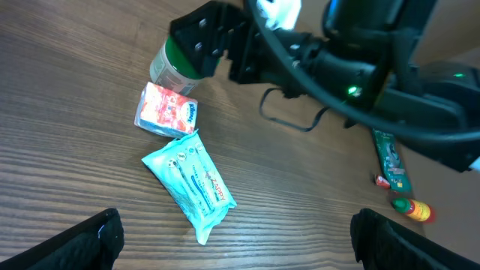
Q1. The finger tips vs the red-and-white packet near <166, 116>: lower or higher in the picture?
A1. lower

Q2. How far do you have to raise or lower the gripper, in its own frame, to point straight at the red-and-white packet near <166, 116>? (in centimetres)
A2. down by 4.0 centimetres

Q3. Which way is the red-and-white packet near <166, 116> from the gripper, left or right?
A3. left

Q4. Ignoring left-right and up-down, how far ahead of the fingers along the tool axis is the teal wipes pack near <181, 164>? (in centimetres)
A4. 17.6 centimetres

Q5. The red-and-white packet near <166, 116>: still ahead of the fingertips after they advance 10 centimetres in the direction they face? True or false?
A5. true

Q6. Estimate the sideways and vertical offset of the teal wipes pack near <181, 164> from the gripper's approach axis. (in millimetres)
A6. left by 71 millimetres, then down by 88 millimetres

